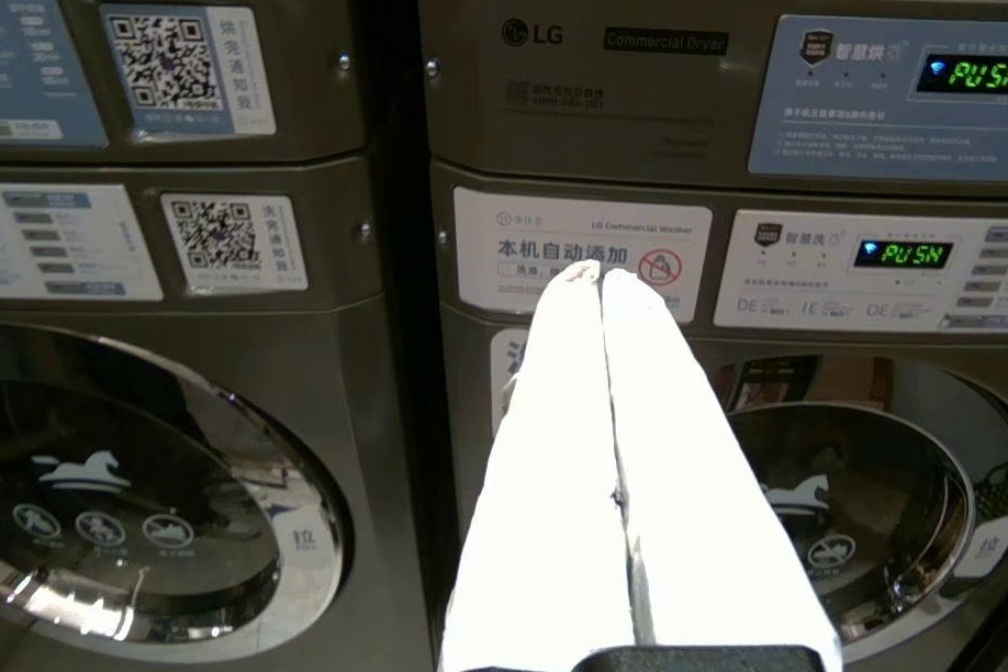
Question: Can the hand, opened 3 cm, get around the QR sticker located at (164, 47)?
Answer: no

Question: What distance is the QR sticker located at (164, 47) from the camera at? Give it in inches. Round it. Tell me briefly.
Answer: Looking through the camera, the QR sticker located at (164, 47) is about 19 in away.

